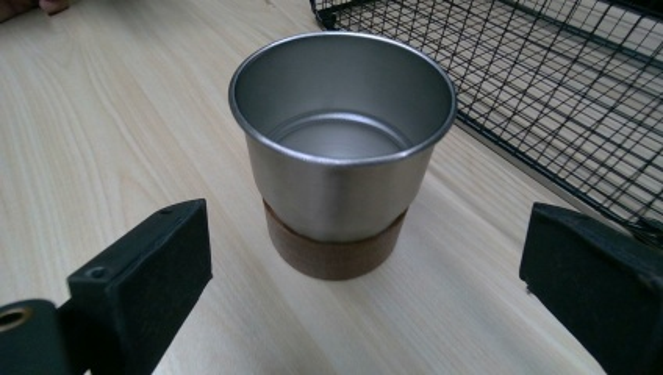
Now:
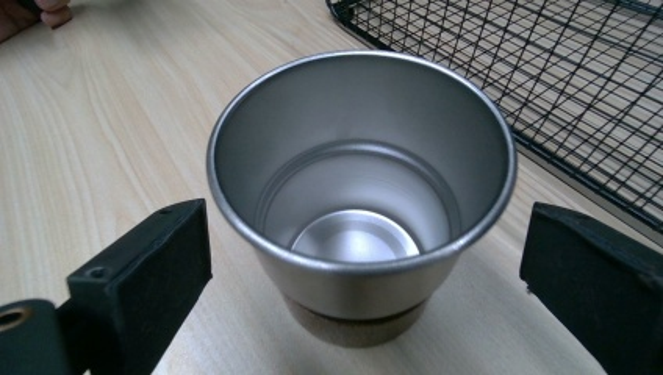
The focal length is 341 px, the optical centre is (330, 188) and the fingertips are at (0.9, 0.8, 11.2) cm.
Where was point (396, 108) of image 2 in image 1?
[372, 81]
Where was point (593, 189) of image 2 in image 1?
[549, 177]
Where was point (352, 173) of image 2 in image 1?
[335, 139]
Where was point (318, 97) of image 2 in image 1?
[311, 68]
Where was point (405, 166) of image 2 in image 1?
[374, 131]
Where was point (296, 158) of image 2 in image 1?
[290, 120]
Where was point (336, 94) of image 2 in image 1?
[326, 67]
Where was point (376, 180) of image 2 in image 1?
[351, 145]
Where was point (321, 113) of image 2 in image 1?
[312, 82]
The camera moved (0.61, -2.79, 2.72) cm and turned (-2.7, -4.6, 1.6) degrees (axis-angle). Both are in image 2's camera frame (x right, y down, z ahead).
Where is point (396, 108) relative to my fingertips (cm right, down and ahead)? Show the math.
Same point in image 1: (372, 81)
Lens distortion: small
Corrected for the turn = (372, 81) rotated by (2.7, 4.6, -1.6) degrees = (398, 60)
Disparity in y = 60 - 108 = -48 px
Pixels from centre = 60 - 188 = -128 px
Depth = (focal length × move down - pixels from centre × move ahead) / disparity = (341 × (-2.79) - (-128) × 2.72) / (-48) = (-951.39 - (-348.16)) / (-48) = -603.23 / (-48) = 12.6 cm
Right of the camera = (x - centre x) × depth / focal length = (396 - 330) × 12.6 / 341 = 2.4 cm
Down from the camera = (y - centre y) × depth / focal length = (108 - 188) × 12.6 / 341 = -3.0 cm
From the fingertips = (right, down, depth) - fingertips = (2.4, -3.0, 12.6) - (0.9, 0.8, 11.2) = (1.5, -3.8, 1.4) cm
Would closing now pinch that exact spot? no
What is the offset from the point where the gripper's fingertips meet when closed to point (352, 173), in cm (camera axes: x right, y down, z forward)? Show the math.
Same point in image 1: (335, 139)
Lens distortion: small
Corrected for the turn = (335, 139) rotated by (2.7, 4.6, -1.6) degrees = (361, 122)
Disparity in y = 122 - 173 = -51 px
Pixels from centre = 122 - 188 = -66 px
Depth = (focal length × move down - pixels from centre × move ahead) / disparity = (341 × (-2.79) - (-66) × 2.72) / (-51) = (-951.39 - (-179.52)) / (-51) = -771.87 / (-51) = 15.1 cm
Right of the camera = (x - centre x) × depth / focal length = (352 - 330) × 15.1 / 341 = 1.0 cm
Down from the camera = (y - centre y) × depth / focal length = (173 - 188) × 15.1 / 341 = -0.7 cm
From the fingertips = (right, down, depth) - fingertips = (1.0, -0.7, 15.1) - (0.9, 0.8, 11.2) = (0.1, -1.5, 3.9) cm
Would closing now pinch that exact spot? no
